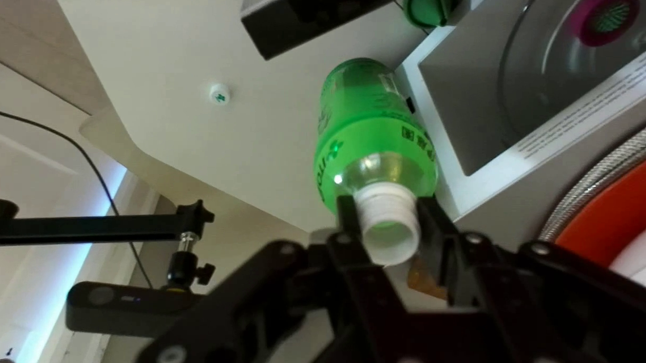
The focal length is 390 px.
The small white cap seen at (219, 93) or the spot at pixel (498, 323), farther from camera?
A: the spot at pixel (498, 323)
B: the small white cap seen at (219, 93)

B

Which one's further back, the spot at pixel (415, 326) or the spot at pixel (427, 68)?
A: the spot at pixel (415, 326)
B: the spot at pixel (427, 68)

B

I wonder if the spot at pixel (61, 281) is further away from the camera than the spot at pixel (333, 116).
A: Yes
B: No

A

From the camera's point of view, which is nearer: the spot at pixel (220, 93) or the spot at pixel (67, 149)?
A: the spot at pixel (67, 149)
B: the spot at pixel (220, 93)

B

Can you estimate how far the spot at pixel (415, 326) is from the small white cap seen at (219, 93)?
A: 21.6 in
B: 4.3 in
C: 7.3 in
D: 12.6 in

A

